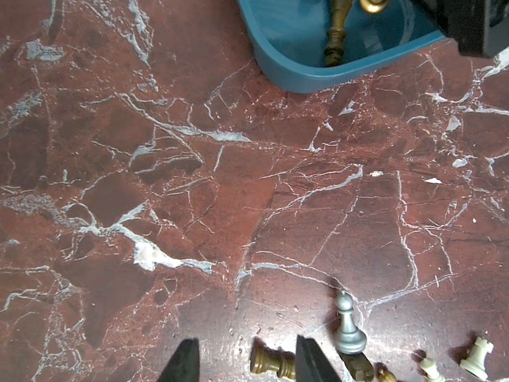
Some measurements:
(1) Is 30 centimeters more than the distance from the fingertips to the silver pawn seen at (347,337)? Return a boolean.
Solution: true
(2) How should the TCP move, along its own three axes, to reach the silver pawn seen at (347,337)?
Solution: right: 7.8 centimeters, down: 10.6 centimeters, forward: 8.5 centimeters
